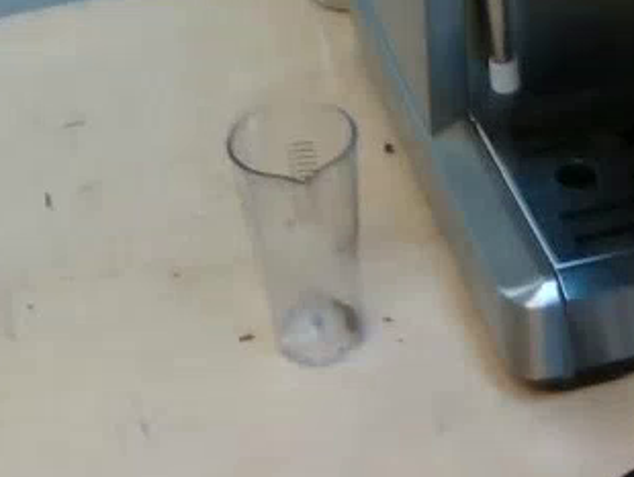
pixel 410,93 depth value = 60.9 cm
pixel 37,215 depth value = 64.7 cm
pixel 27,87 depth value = 73.9 cm
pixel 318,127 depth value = 51.0 cm
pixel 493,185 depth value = 54.5 cm
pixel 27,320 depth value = 58.8 cm
